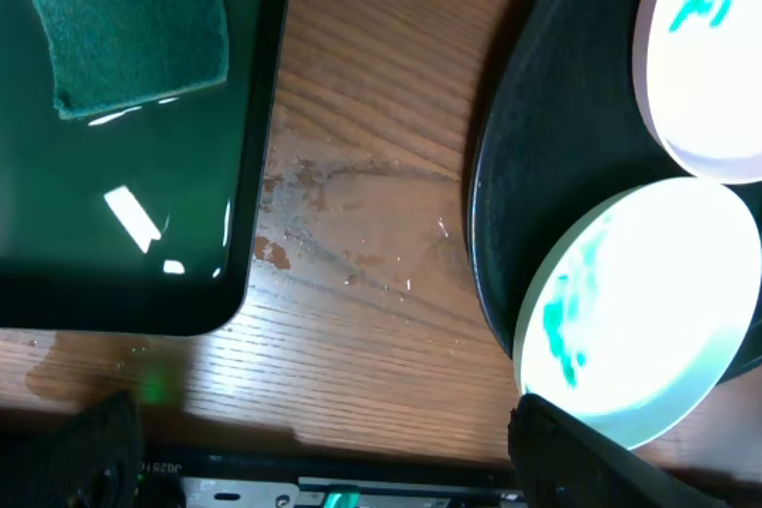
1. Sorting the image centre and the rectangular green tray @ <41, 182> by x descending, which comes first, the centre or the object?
the centre
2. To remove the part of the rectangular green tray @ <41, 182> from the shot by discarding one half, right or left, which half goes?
left
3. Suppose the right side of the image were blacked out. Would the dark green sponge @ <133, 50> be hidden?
no
